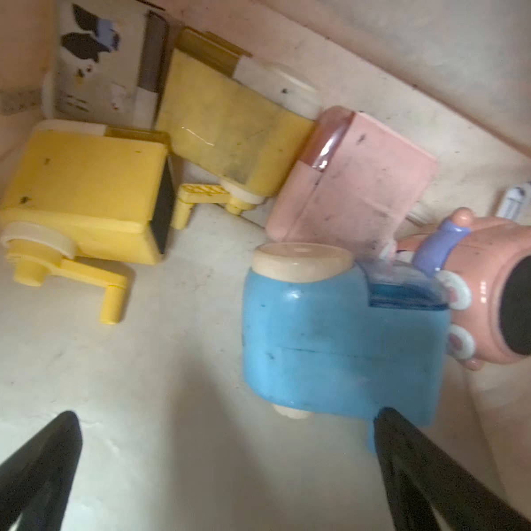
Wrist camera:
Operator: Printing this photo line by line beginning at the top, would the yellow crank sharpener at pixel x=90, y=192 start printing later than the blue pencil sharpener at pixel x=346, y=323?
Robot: No
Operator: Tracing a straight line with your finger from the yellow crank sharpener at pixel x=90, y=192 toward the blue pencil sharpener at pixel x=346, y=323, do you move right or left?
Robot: Right
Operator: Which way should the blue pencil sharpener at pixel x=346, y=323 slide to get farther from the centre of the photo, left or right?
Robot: Right
